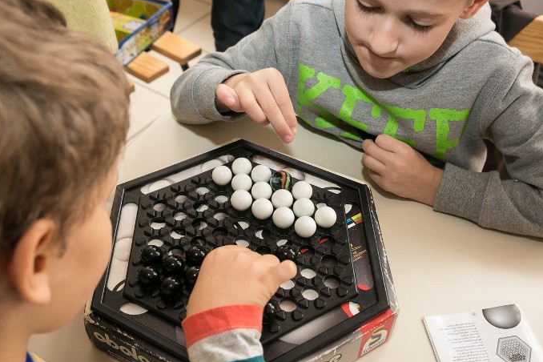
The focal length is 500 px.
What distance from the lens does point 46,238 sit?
34 cm

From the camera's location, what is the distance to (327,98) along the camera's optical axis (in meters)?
0.87

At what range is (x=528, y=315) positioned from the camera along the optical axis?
2.05ft

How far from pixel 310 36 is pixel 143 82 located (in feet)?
3.71

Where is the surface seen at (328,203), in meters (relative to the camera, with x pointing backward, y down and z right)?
(-0.69, 0.03, 0.08)

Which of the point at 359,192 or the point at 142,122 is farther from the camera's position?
the point at 142,122

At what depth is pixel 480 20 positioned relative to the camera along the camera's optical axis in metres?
0.80

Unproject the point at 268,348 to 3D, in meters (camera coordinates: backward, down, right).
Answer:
(-0.53, 0.18, 0.00)

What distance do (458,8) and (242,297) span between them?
48cm

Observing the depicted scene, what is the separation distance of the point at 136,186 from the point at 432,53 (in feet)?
1.57

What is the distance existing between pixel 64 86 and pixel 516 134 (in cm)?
66

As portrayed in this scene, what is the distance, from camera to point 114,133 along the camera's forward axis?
1.21 ft

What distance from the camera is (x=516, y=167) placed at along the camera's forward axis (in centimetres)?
77

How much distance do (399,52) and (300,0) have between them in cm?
27

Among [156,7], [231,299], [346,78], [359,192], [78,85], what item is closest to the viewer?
[78,85]

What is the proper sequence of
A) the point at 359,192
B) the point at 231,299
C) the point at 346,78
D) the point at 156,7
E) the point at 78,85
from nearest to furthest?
the point at 78,85, the point at 231,299, the point at 359,192, the point at 346,78, the point at 156,7

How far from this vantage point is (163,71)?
5.77 ft

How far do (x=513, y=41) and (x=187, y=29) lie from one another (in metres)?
1.59

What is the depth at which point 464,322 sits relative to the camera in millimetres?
613

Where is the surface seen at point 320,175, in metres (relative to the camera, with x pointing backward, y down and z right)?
(-0.73, -0.01, 0.07)

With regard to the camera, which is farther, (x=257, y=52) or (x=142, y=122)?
(x=142, y=122)

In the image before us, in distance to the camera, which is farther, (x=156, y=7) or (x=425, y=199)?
(x=156, y=7)

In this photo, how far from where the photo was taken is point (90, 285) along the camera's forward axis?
0.43 metres
